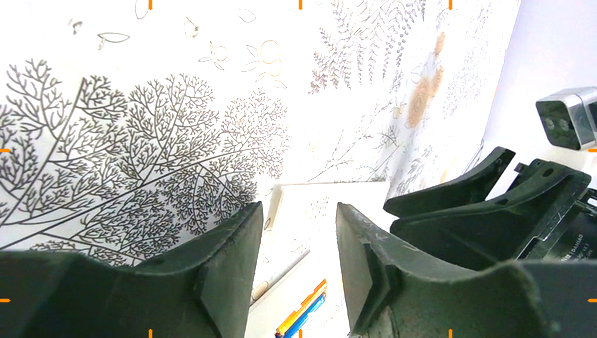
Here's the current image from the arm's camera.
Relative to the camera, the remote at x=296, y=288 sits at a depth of seven inches.
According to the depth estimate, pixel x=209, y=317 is three inches from the camera.
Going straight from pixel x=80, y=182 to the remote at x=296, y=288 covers five inches.
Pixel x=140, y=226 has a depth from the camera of four inches.
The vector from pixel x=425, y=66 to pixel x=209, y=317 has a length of ten inches.
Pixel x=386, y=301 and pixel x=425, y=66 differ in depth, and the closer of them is pixel x=386, y=301.
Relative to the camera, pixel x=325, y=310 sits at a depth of eleven inches.
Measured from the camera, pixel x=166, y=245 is five inches away.
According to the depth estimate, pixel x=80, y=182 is four inches from the camera.
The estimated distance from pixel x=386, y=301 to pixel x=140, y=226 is three inches.
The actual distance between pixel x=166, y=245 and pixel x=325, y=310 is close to eight inches.
